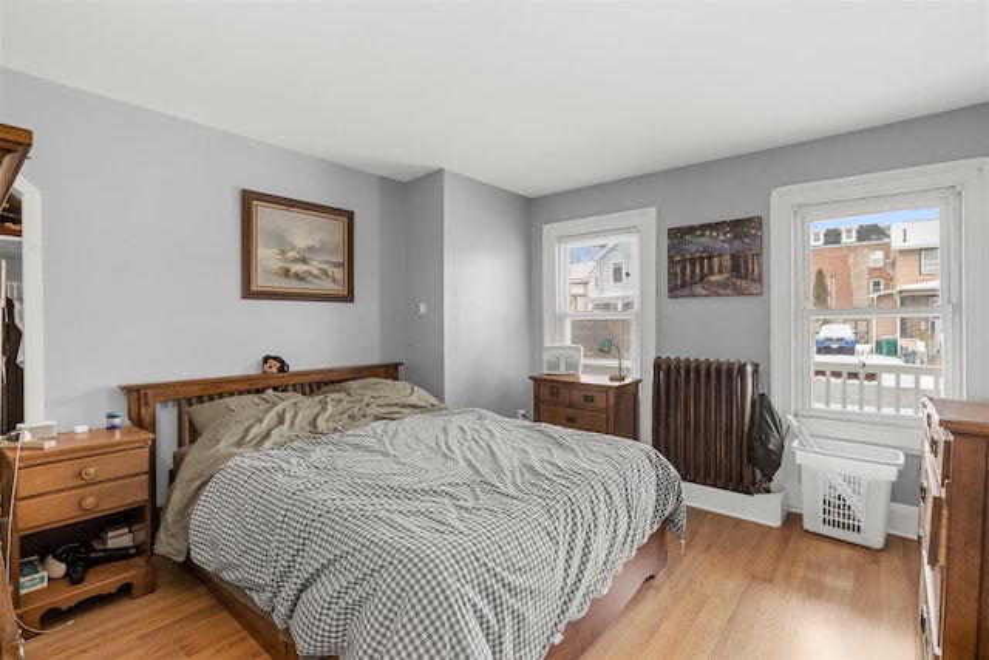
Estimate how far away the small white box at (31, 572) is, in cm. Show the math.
Opposite edges: (33, 556), (33, 592)
Real size ≈ 15.3 cm
Size in pixels = 592 - 556 = 36 px
Focal length ≈ 480 px
Depth = focal length × real size / size in pixels = 480 × 15.3 / 36 = 204.0 cm
